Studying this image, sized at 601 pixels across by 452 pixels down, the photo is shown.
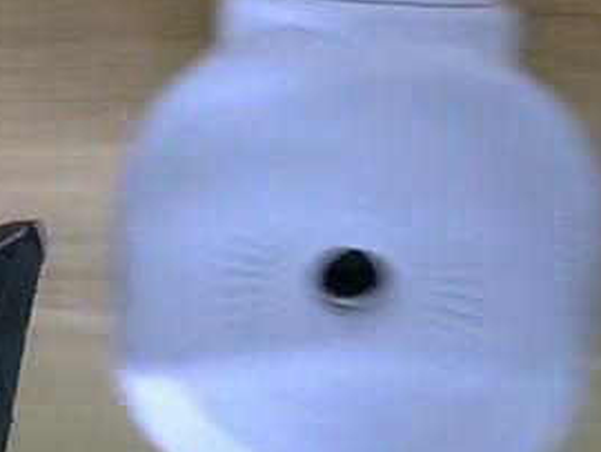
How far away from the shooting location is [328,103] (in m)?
0.095

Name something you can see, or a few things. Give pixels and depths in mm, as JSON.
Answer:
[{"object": "mosquito repellent heater", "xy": [357, 268], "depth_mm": 99}]

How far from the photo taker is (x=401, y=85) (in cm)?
9.5

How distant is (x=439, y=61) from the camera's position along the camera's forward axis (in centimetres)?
9.6

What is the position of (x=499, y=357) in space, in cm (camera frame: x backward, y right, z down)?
(-9.9, 2.2, 1.4)

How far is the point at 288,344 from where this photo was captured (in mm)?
99

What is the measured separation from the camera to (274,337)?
0.326 feet

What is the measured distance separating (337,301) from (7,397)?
3.7cm

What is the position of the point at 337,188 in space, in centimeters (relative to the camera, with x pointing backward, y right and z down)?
(-9.6, 0.4, -0.4)

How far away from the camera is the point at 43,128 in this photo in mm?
144

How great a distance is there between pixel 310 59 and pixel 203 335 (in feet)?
0.110

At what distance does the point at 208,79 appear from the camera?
9.8 centimetres

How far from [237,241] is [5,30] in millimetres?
67

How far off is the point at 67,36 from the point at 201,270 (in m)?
0.059

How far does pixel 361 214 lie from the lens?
0.096 metres
